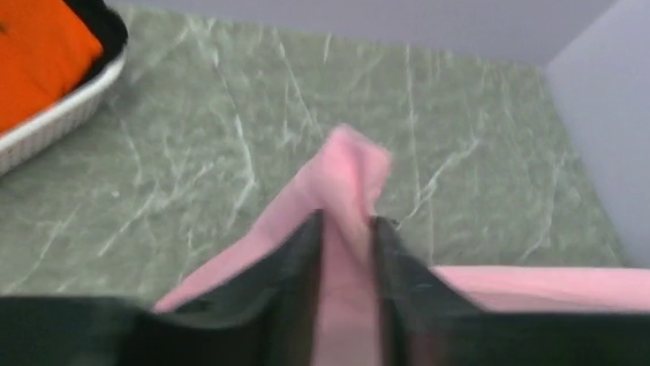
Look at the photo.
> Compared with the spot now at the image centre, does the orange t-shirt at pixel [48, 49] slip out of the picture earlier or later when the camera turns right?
Earlier
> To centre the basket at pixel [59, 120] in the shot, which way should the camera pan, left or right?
Left
